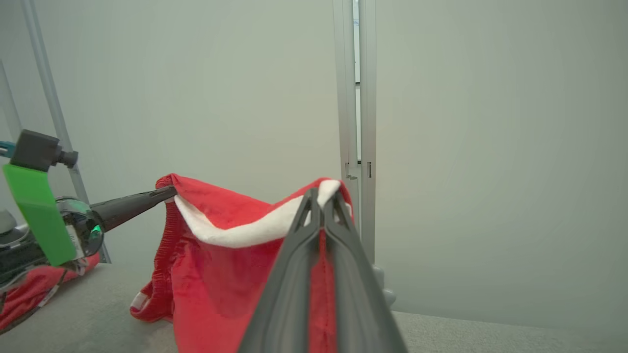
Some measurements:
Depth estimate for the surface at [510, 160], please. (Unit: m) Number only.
0.402
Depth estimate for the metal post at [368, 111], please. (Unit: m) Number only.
0.463
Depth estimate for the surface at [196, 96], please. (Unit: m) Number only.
0.567
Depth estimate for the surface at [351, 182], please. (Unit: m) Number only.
0.497
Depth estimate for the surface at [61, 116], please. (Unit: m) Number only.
0.741
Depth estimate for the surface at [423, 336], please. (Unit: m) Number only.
0.272
